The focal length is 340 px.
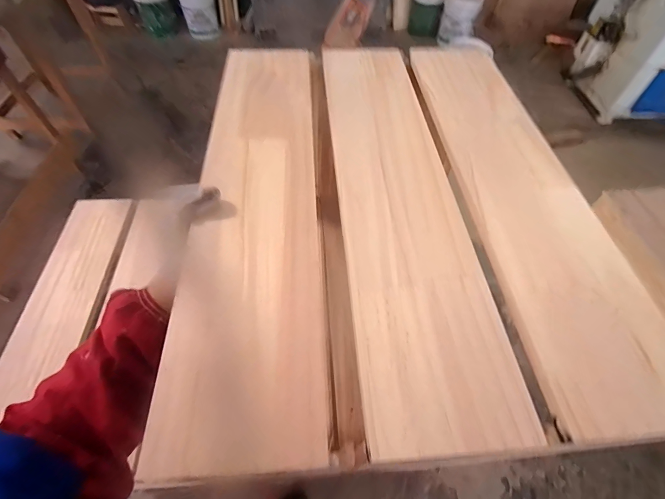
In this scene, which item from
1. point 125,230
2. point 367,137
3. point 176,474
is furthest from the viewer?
point 125,230

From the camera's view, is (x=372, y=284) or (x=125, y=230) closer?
(x=372, y=284)

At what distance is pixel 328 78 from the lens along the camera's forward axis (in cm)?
51.2

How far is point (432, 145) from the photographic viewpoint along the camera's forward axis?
43.8 cm

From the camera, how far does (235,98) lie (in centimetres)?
47.2

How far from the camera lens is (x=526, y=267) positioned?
332 millimetres

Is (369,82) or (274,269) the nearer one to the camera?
(274,269)

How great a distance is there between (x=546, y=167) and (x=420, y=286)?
25.1 cm

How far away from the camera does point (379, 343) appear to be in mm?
286

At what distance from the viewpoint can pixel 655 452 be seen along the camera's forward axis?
3.993 ft

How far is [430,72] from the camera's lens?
53.2cm

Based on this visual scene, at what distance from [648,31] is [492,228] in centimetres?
262.1

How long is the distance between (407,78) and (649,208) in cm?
169.2

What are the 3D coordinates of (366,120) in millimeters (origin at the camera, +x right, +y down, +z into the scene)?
(47, -174, 455)

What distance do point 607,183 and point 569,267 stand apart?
2.278 m

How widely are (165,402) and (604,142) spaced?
288.7 centimetres

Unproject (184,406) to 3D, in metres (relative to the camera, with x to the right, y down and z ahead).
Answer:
(-0.111, 0.118, 0.254)

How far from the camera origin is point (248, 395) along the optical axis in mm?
263

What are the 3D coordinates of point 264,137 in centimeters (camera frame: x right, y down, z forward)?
(-8.6, -14.1, 42.5)

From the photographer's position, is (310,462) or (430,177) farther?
(430,177)

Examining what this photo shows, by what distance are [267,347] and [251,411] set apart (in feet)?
0.164

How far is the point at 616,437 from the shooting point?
24.4cm

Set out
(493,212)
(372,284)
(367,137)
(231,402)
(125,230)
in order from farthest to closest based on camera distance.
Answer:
(125,230), (367,137), (493,212), (372,284), (231,402)
